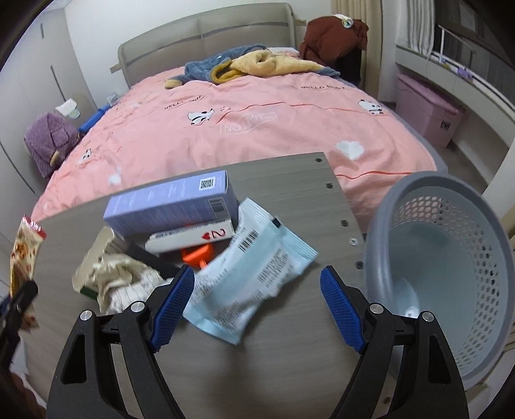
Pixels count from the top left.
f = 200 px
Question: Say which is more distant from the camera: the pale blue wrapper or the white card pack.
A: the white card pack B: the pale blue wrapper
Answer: A

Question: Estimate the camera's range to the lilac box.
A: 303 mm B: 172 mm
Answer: B

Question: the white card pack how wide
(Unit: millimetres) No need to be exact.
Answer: 18 mm.

